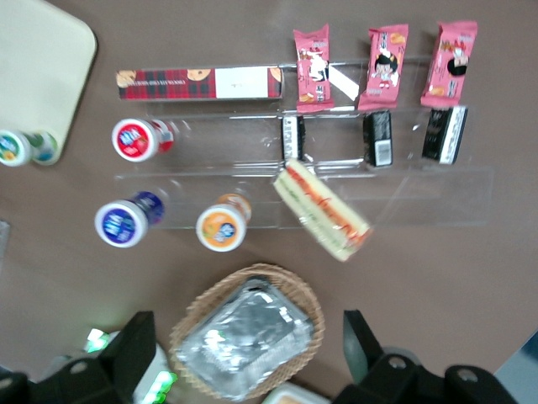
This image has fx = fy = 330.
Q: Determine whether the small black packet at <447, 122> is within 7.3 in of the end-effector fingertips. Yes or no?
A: No.
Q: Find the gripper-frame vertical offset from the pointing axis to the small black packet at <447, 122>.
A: Up by 4.8 in.
